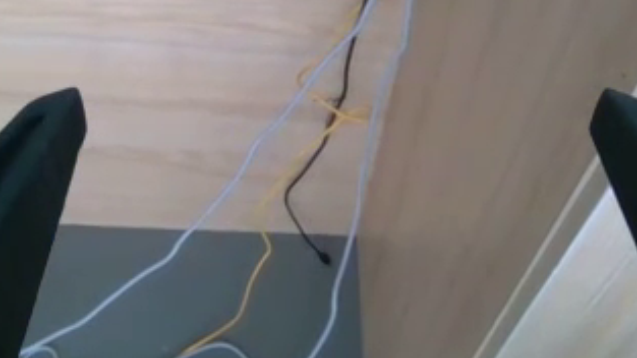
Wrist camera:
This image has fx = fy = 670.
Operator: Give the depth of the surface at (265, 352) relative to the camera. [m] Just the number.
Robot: 1.069
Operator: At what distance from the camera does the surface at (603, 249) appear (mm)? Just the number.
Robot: 413
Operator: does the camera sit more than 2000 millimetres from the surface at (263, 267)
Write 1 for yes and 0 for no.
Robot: 0
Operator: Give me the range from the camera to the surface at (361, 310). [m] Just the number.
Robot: 1.109
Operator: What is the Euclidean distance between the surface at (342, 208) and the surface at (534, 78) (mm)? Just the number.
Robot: 684
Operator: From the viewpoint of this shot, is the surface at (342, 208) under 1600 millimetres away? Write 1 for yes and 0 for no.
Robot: 1
